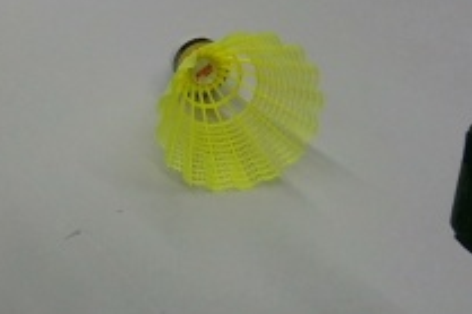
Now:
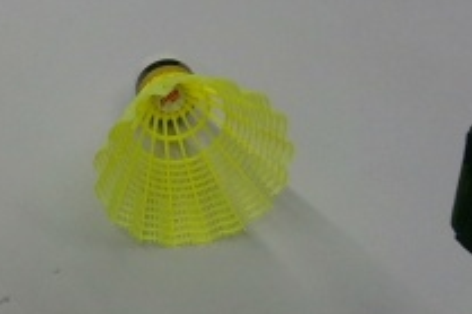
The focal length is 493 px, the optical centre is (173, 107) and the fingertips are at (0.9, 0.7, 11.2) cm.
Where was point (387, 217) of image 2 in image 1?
[401, 172]
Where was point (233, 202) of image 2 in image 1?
[268, 154]
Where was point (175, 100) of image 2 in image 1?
[208, 74]
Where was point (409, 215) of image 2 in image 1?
[421, 171]
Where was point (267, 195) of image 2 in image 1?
[300, 143]
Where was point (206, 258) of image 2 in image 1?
[248, 200]
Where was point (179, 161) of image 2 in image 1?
[216, 124]
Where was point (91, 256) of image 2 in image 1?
[148, 199]
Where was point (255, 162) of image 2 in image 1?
[287, 117]
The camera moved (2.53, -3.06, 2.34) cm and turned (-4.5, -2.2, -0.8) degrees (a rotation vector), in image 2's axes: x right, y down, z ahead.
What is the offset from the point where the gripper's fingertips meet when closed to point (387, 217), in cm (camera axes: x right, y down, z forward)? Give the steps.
In image 1: (401, 172)
Lens distortion: small
With the camera's turn undone = (401, 172) rotated by (4.5, 2.2, 0.8) degrees = (422, 137)
Disparity in y = 137 - 217 = -80 px
Pixels from centre = 137 - 107 = 30 px
Depth = (focal length · move down - pixels from centre · move ahead) / disparity = (493 · (-3.06) - 30 · 2.34) / (-80) = (-1508.58 - 70.2) / (-80) = -1578.78 / (-80) = 19.7 cm
Right of the camera = (x - centre x) · depth / focal length = (387 - 173) · 19.7 / 493 = 8.6 cm
Down from the camera = (y - centre y) · depth / focal length = (217 - 107) · 19.7 / 493 = 4.4 cm
From the fingertips = (right, down, depth) - fingertips = (8.6, 4.4, 19.7) - (0.9, 0.7, 11.2) = (7.7, 3.7, 8.5) cm
Would the fingertips close on that exact spot? no
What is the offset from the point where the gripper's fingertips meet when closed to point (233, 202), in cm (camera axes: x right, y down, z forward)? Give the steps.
In image 1: (268, 154)
Lens distortion: small
With the camera's turn undone = (268, 154) rotated by (4.5, 2.2, 0.8) degrees = (287, 117)
Disparity in y = 117 - 202 = -85 px
Pixels from centre = 117 - 107 = 10 px
Depth = (focal length · move down - pixels from centre · move ahead) / disparity = (493 · (-3.06) - 10 · 2.34) / (-85) = (-1508.58 - 23.4) / (-85) = -1531.98 / (-85) = 18.0 cm
Right of the camera = (x - centre x) · depth / focal length = (233 - 173) · 18.0 / 493 = 2.2 cm
Down from the camera = (y - centre y) · depth / focal length = (202 - 107) · 18.0 / 493 = 3.5 cm
From the fingertips = (right, down, depth) - fingertips = (2.2, 3.5, 18.0) - (0.9, 0.7, 11.2) = (1.3, 2.8, 6.8) cm
Would the fingertips close on that exact spot? no
